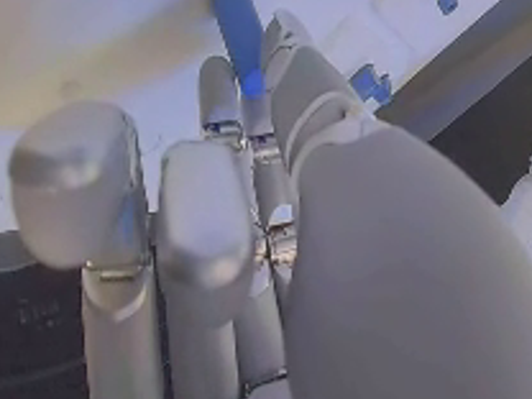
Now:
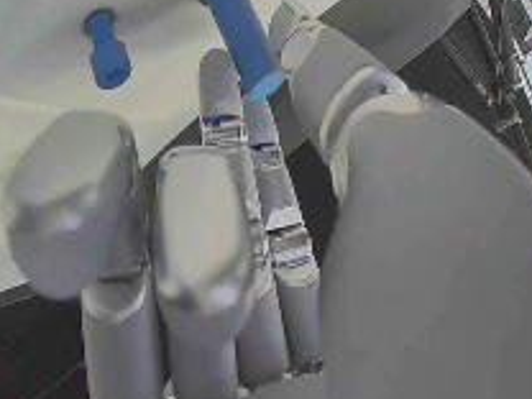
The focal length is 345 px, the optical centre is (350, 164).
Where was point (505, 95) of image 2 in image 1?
out of view
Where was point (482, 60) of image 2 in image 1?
out of view
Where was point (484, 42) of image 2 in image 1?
out of view
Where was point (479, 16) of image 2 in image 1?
out of view
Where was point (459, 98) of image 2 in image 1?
out of view
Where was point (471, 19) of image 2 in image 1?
out of view
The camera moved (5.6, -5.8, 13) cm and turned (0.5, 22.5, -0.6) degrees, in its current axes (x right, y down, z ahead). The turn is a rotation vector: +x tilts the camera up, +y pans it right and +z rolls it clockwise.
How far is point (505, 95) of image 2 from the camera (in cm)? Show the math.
Match in image 1: out of view, so can't triangulate
Estimated depth ≈ 65.5 cm
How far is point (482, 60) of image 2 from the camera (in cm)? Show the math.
Match in image 1: out of view, so can't triangulate
Estimated depth ≈ 69.3 cm
